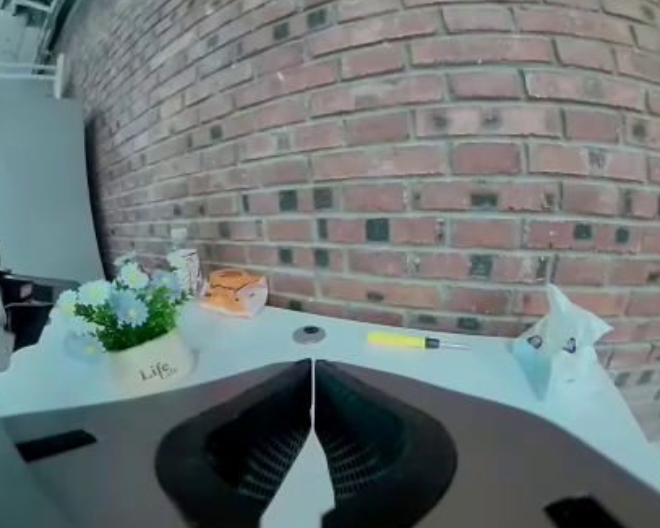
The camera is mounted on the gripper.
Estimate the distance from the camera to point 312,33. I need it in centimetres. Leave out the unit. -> 34.5
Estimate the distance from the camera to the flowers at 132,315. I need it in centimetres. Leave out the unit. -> 23.5
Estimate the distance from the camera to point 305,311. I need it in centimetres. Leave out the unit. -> 53.4
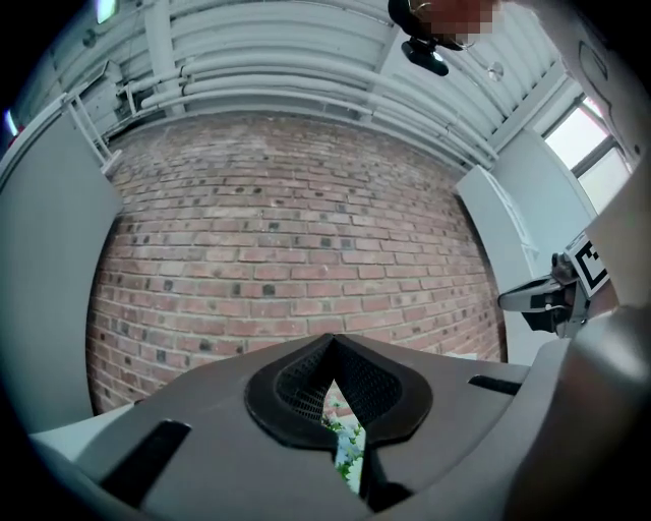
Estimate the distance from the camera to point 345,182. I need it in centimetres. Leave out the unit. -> 71.7
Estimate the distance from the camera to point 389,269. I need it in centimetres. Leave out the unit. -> 59.6
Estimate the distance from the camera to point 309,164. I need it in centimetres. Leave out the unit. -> 71.0
